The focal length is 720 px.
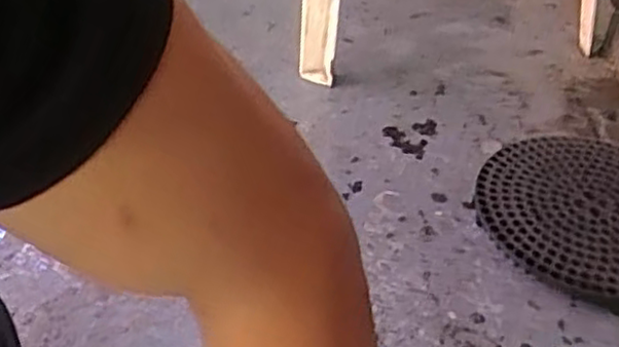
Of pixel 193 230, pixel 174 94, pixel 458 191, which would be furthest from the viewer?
pixel 458 191

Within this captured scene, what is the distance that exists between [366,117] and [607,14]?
47.8cm

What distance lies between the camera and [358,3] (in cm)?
123.4

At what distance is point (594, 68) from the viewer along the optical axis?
1.074 m

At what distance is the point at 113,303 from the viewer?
71.4 centimetres

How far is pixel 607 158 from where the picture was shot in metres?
0.873

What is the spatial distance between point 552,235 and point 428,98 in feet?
1.052

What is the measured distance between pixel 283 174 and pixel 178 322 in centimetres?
46.7

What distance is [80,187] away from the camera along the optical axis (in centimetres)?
20.6

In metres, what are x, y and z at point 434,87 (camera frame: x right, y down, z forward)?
(0.180, -0.124, 1.027)

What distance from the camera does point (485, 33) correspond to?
1.160m

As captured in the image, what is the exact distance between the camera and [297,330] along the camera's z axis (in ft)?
0.872

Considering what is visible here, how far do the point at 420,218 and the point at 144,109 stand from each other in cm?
64.3

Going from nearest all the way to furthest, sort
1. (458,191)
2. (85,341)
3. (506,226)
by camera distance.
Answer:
(85,341), (506,226), (458,191)

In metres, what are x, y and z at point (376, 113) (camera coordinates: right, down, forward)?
(0.092, -0.082, 0.977)

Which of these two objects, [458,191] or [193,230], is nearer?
[193,230]

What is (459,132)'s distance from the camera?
950mm

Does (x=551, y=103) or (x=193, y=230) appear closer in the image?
(x=193, y=230)

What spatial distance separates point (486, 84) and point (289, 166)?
2.756 feet

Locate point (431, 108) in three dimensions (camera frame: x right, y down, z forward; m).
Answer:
(0.171, -0.091, 0.998)

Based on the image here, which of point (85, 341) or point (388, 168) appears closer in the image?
point (85, 341)

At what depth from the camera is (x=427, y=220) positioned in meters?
0.819

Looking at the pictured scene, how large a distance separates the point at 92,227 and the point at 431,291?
1.855 ft
